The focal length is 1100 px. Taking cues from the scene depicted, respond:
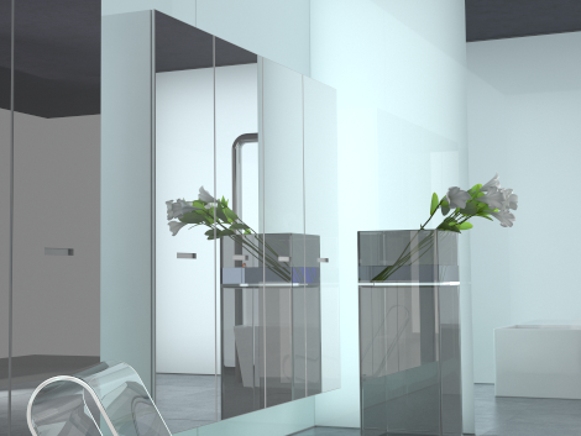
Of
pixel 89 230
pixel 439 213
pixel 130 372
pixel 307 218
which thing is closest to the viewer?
pixel 130 372

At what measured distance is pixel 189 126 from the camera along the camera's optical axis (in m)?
6.00

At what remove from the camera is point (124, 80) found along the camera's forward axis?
5725 millimetres

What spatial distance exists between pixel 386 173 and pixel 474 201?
1.15 metres

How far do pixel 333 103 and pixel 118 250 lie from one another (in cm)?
290

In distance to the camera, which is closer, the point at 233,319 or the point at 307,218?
the point at 233,319

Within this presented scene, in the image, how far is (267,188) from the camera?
6953mm

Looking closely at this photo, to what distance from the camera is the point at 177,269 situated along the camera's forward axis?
229 inches

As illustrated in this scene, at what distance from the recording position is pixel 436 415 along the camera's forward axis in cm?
748

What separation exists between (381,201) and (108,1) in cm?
323

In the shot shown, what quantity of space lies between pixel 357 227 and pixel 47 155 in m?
4.17

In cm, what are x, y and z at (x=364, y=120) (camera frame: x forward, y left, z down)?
(861, -58, -77)

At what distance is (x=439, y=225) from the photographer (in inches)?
312

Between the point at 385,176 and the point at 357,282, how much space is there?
3.72ft

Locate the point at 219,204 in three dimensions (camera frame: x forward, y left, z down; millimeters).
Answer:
(6306, 411, -79)

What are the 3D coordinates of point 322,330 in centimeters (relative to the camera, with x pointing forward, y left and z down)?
(776, -22, 79)

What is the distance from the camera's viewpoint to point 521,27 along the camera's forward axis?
1165cm

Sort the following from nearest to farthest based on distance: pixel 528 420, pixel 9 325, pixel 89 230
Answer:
pixel 9 325 → pixel 89 230 → pixel 528 420

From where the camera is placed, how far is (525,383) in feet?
35.0

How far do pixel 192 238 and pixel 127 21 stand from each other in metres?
1.22

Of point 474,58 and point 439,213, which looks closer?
point 439,213

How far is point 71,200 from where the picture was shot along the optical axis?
4.91 m
